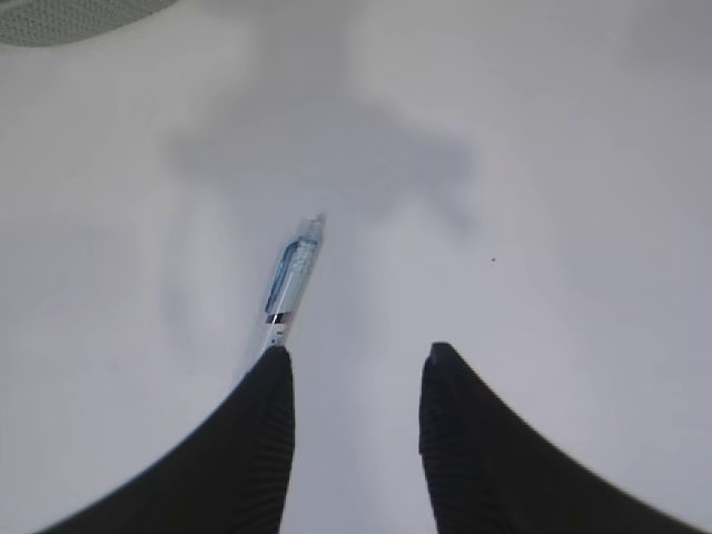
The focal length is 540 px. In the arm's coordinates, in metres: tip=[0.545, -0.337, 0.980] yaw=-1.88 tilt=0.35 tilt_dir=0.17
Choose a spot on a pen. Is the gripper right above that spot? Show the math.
Pen: at (297, 260)
Where the gripper would land: (402, 254)
Error right in the picture ~ -0.058 m
Error up in the picture ~ -0.003 m
Picture right, in the arm's axes = (cos(yaw), sin(yaw)) = (cos(-1.88), sin(-1.88)) = (-0.304, -0.953)
Picture up, in the arm's axes = (-sin(yaw), cos(yaw)) = (0.953, -0.304)
Move = error right * picture right + error up * picture up = -0.058 * (-0.304, -0.953) + (-0.003) * (0.953, -0.304) = (0.015, 0.056) m
Goal = tip + move = (0.545, -0.337) + (0.015, 0.056) = (0.560, -0.281) m
Distance to move = sqrt(0.015**2 + 0.056**2) = 0.058 m
Lined up (within 0.02 m)? 0.058 >= 0.02, so no
